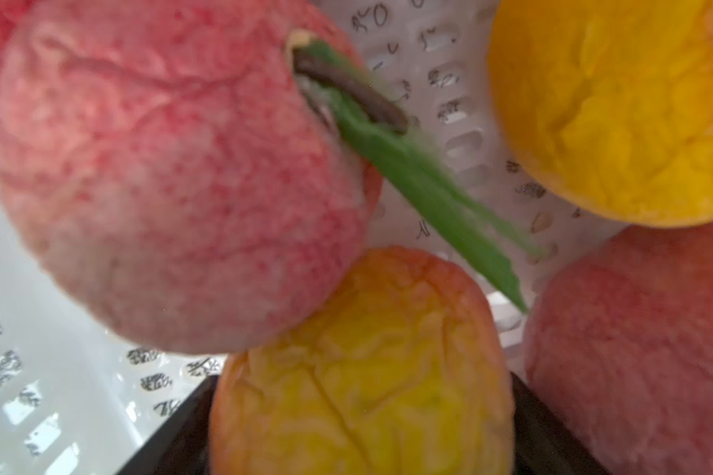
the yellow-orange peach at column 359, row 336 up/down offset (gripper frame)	up 3.6 cm
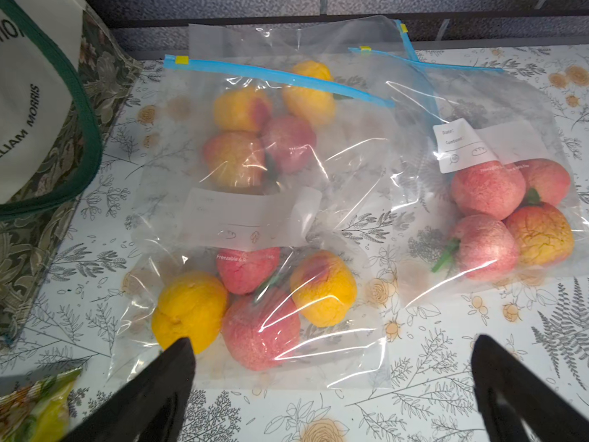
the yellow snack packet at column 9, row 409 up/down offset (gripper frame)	down 18.2 cm
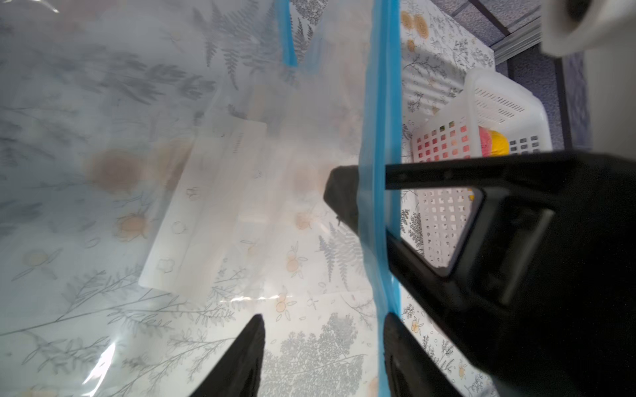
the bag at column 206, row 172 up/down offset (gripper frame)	up 2.0 cm
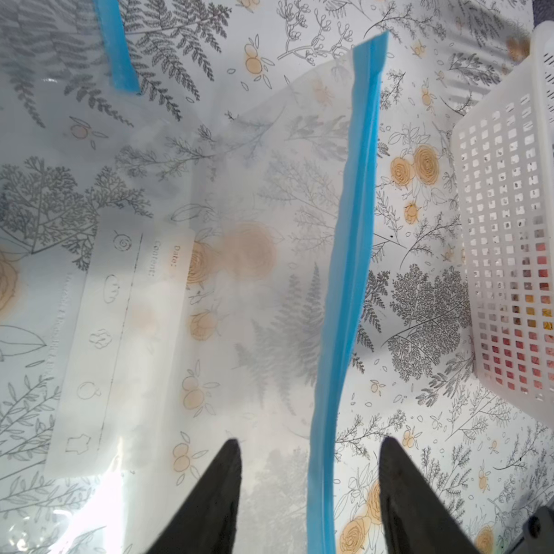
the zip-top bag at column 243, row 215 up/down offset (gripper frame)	up 2.3 cm
